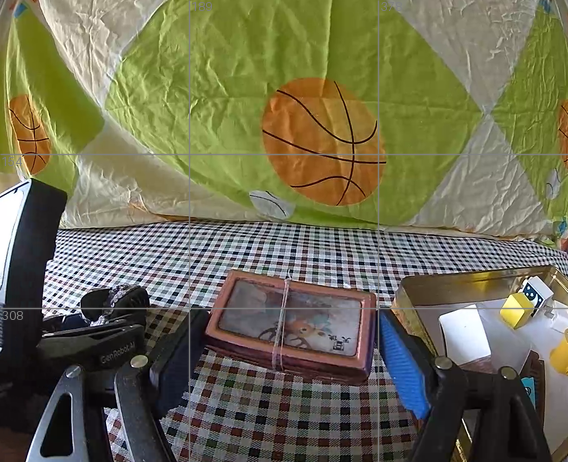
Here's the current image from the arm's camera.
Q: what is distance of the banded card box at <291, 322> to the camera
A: about 0.101 metres
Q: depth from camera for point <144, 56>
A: about 0.226 metres
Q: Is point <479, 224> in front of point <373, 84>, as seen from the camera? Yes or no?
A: no
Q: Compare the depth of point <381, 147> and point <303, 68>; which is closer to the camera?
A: point <303, 68>
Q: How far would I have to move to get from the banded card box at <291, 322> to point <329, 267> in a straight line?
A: about 0.195 metres
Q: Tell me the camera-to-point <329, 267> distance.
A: about 0.289 metres
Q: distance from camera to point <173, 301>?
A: about 0.229 metres
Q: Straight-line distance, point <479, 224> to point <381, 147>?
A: about 0.231 metres
